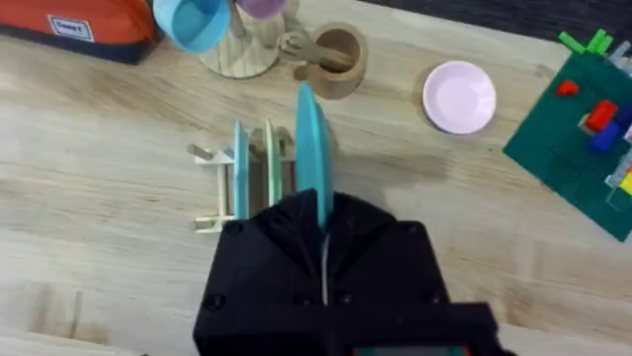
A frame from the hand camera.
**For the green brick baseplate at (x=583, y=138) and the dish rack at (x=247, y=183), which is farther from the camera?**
The green brick baseplate.

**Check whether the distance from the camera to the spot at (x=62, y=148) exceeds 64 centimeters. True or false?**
False.

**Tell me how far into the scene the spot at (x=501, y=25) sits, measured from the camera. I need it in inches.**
51.5 inches.

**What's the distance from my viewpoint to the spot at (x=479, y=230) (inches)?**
15.0 inches.

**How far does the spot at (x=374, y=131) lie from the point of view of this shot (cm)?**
38.8 centimeters.

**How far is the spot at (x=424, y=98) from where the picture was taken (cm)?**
38.1 centimeters.

